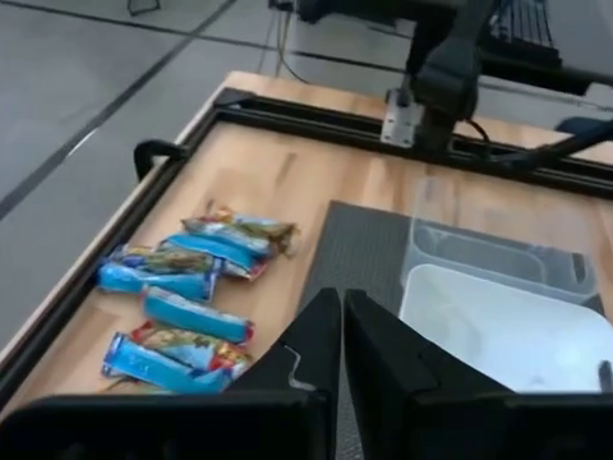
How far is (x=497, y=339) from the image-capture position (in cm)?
44.0

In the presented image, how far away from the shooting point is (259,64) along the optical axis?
8.506 feet

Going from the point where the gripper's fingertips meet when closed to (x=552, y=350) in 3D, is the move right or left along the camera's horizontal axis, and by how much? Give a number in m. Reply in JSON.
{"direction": "right", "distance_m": 0.245}

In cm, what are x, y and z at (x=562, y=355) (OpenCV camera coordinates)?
(26.1, 12.9, 41.9)

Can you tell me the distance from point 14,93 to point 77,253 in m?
1.29

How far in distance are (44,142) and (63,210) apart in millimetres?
508

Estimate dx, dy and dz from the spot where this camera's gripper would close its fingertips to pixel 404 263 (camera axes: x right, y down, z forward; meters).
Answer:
(0.114, 0.023, 0.412)

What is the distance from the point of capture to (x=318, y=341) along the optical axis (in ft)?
0.24

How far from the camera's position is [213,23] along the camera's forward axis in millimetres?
2946

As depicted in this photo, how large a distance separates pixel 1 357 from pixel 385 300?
0.40m

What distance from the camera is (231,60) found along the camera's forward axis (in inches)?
102.61

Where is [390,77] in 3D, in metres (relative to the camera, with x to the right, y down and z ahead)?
(0.523, -0.955, 2.596)

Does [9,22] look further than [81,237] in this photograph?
Yes

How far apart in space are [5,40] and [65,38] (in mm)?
350

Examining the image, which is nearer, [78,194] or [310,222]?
[310,222]

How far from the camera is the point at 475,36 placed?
0.56 metres

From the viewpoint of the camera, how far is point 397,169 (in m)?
0.66

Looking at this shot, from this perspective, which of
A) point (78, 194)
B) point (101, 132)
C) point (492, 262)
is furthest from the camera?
point (101, 132)

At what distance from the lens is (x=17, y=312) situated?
134.3 cm

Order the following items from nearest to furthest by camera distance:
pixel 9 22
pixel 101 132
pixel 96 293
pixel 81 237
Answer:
pixel 96 293, pixel 81 237, pixel 101 132, pixel 9 22

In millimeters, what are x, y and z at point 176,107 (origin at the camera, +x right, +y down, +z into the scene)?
(-694, -652, 2208)

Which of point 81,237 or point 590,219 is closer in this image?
point 590,219

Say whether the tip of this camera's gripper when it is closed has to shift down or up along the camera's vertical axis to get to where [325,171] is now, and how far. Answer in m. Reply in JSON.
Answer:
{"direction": "up", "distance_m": 0.109}

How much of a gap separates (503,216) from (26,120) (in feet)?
7.51

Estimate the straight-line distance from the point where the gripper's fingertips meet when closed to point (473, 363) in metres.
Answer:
0.38

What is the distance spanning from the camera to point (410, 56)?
914mm

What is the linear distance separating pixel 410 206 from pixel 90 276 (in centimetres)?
42.6
